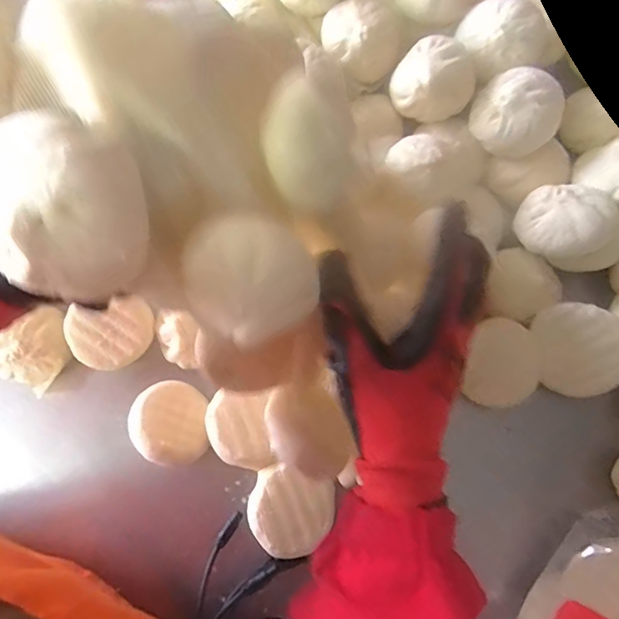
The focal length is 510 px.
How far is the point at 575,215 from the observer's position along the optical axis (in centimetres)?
44.0

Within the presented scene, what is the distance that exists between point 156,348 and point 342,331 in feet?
0.957

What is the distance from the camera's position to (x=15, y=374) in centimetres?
49.5

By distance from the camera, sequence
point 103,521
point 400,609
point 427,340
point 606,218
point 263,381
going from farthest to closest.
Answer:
1. point 103,521
2. point 606,218
3. point 263,381
4. point 427,340
5. point 400,609

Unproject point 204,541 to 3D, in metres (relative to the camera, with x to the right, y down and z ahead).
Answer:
(-0.099, 0.220, 0.487)

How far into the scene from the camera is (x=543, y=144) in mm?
489

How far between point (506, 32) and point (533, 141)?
10.2cm

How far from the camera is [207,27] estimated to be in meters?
0.252

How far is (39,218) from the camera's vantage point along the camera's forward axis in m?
0.216

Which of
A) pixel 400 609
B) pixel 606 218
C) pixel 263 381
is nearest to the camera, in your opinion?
pixel 400 609

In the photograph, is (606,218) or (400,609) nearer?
(400,609)

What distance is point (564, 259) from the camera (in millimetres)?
467

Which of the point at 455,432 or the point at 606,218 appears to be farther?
the point at 455,432

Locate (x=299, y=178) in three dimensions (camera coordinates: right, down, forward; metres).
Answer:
(-0.006, -0.071, 0.276)

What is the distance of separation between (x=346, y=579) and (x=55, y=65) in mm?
296

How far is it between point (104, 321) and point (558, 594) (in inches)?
17.51

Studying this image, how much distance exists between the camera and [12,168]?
0.764 feet

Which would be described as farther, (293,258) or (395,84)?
(395,84)

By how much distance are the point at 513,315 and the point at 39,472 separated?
18.64 inches

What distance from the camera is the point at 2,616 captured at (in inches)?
9.03

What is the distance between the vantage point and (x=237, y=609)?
43.1 centimetres

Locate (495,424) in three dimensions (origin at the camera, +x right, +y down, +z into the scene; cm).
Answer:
(17.8, 11.0, 49.2)

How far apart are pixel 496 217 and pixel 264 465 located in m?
0.332
